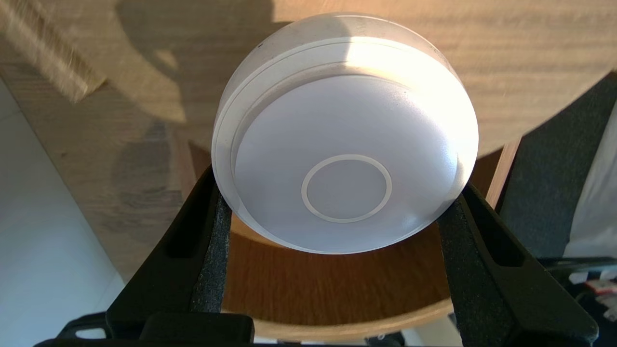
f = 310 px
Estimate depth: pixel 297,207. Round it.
roughly 4 inches
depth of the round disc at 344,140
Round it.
roughly 3 inches
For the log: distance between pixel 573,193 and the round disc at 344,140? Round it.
roughly 28 inches
